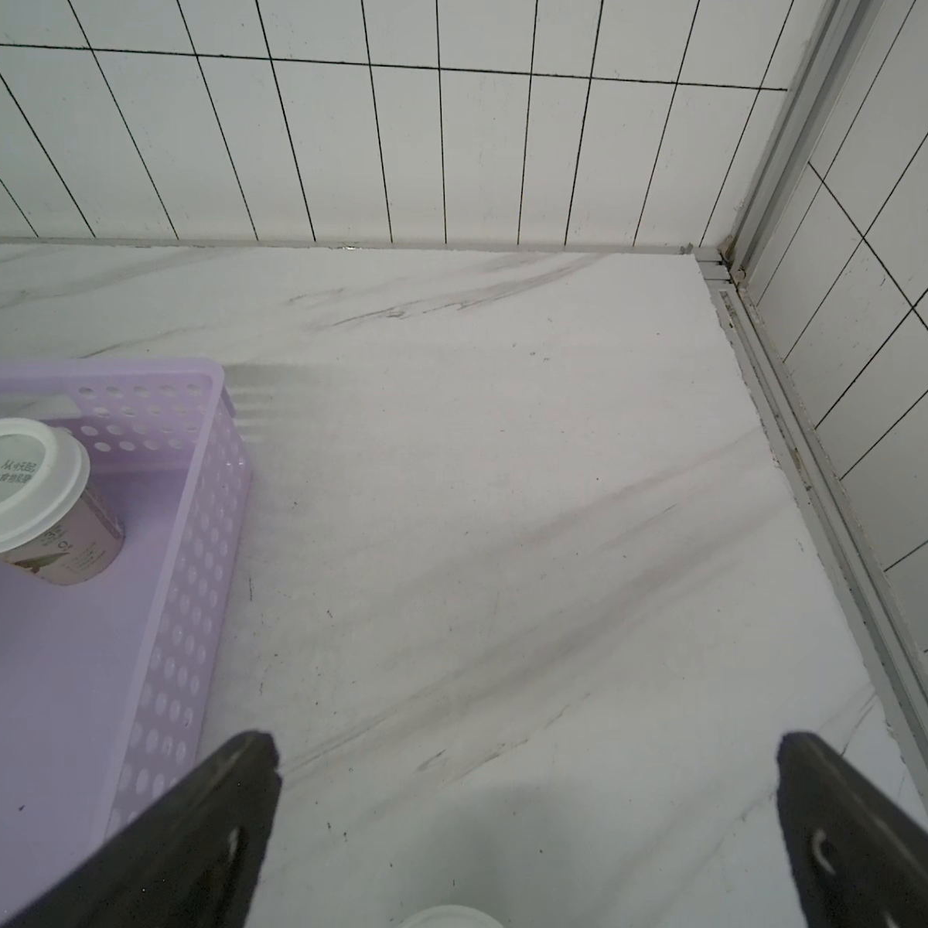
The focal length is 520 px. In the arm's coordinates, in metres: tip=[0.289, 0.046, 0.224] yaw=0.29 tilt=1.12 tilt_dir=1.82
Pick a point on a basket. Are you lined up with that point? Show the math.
Basket: pixel (13, 697)
Spot straight below the gripper: (491, 845)
Error right in the image ≈ -0.257 m
Error up in the image ≈ 0.057 m
Image right, in the arm's axes = (cos(yaw), sin(yaw)) = (cos(0.29), sin(0.29)) = (0.958, 0.286)
Image up, in the arm's axes = (-sin(yaw), cos(yaw)) = (-0.286, 0.958)
Move = error right × image right + error up × image up = -0.257 × (0.958, 0.286) + 0.057 × (-0.286, 0.958) = (-0.263, -0.019) m
Target = tip + move = (0.289, 0.046) + (-0.263, -0.019) = (0.026, 0.027) m
Distance to move = √((-0.263)² + (-0.019)²) = 0.264 m
Lined up (within 0.02 m)? 0.264 ≥ 0.02, so no
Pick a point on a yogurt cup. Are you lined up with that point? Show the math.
Yogurt cup: pixel (2, 497)
Spot straight below the gripper: (491, 845)
Error right in the image ≈ -0.260 m
Error up in the image ≈ 0.131 m
Image right, in the arm's axes = (cos(yaw), sin(yaw)) = (cos(0.29), sin(0.29)) = (0.958, 0.286)
Image up, in the arm's axes = (-sin(yaw), cos(yaw)) = (-0.286, 0.958)
Move = error right × image right + error up × image up = -0.260 × (0.958, 0.286) + 0.131 × (-0.286, 0.958) = (-0.287, 0.051) m
Target = tip + move = (0.289, 0.046) + (-0.287, 0.051) = (0.002, 0.097) m
Distance to move = √((-0.287)² + 0.051²) = 0.291 m
Lined up (within 0.02 m)? 0.291 ≥ 0.02, so no
